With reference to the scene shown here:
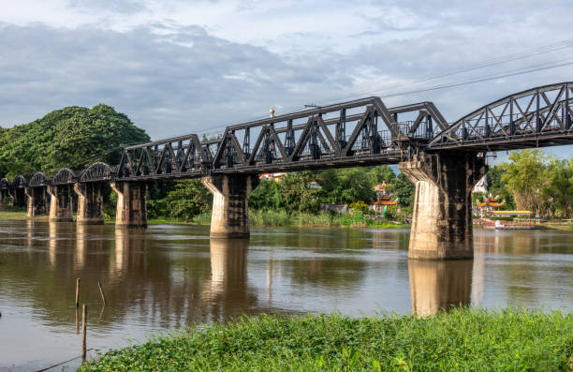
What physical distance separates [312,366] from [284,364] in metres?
0.78

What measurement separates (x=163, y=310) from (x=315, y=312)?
21.4 ft

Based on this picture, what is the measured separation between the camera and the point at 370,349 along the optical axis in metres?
15.1

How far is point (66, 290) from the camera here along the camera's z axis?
102ft

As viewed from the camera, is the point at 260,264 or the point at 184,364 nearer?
the point at 184,364

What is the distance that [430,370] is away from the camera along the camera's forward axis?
12.8m

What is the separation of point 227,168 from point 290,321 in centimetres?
5797

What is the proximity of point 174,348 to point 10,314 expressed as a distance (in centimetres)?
1094

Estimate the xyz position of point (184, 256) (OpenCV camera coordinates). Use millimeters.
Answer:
(-8761, 6056, 51812)

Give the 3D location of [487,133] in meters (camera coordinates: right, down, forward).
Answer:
(14.47, -3.78, 43.28)

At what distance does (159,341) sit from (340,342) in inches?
236

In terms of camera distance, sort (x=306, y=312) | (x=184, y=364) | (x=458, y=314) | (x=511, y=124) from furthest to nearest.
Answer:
(x=511, y=124)
(x=306, y=312)
(x=458, y=314)
(x=184, y=364)

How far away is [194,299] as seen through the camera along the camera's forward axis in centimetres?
2869

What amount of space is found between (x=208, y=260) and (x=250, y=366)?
35.2 m

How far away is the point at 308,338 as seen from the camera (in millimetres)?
17062

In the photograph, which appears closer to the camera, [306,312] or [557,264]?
[306,312]

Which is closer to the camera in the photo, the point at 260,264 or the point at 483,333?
the point at 483,333

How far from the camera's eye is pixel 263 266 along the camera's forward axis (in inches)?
1754

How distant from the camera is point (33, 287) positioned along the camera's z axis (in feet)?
106

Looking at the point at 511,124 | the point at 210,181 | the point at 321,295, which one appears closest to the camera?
the point at 321,295

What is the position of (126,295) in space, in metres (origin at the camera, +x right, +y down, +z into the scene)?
(-7.89, 5.41, 29.69)

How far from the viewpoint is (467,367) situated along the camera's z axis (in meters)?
12.5

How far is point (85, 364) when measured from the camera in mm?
16734
